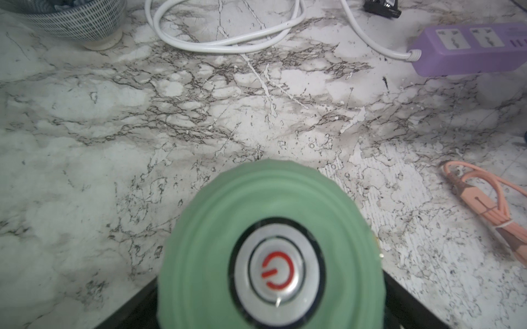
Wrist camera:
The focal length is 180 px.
- L/R of the purple power strip w.r.t. gripper: right
- the purple power strip along-axis offset from the jaw tips: 19cm
